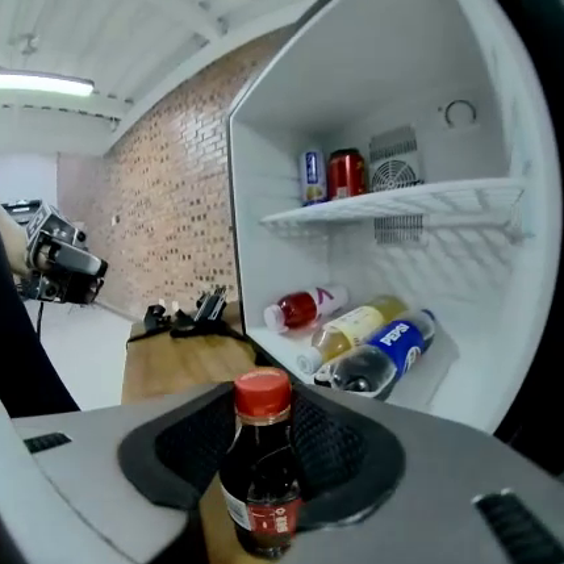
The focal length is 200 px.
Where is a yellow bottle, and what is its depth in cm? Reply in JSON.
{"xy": [350, 330], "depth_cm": 23.0}
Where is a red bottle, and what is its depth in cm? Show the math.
Location: (300, 309)
Edge pixels: (302, 292), (311, 323)
Apparent size = sqrt((311 - 302)^2 + (323 - 292)^2) = 32 px
Actual size: about 6.1 cm
Distance = focal length * actual size / apparent size = 200 * 6.1 / 32 = 38.1 cm
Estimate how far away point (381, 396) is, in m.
0.146
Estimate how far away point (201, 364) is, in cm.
38.1
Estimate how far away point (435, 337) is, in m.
0.242
